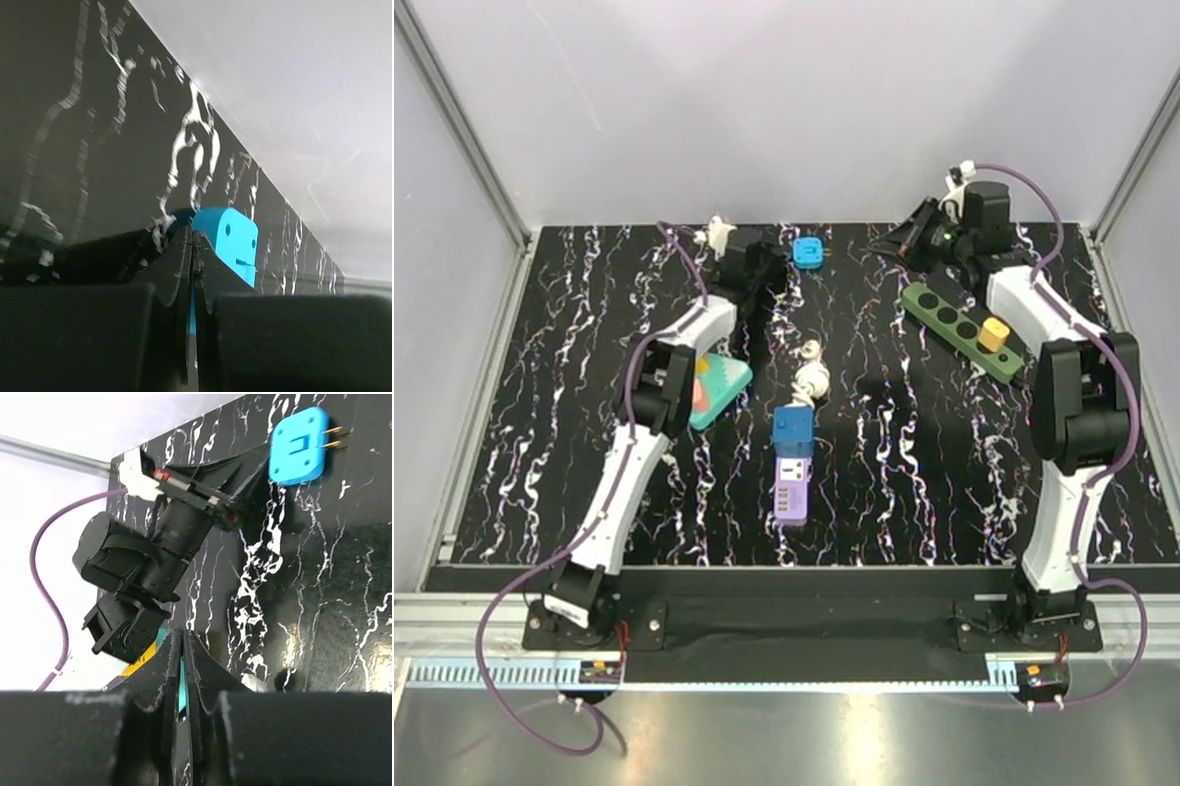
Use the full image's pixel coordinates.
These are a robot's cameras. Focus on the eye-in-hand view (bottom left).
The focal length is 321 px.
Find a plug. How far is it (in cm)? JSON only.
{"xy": [299, 447], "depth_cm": 31.0}
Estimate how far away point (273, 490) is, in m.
0.353
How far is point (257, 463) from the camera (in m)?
0.345
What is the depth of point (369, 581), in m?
0.265
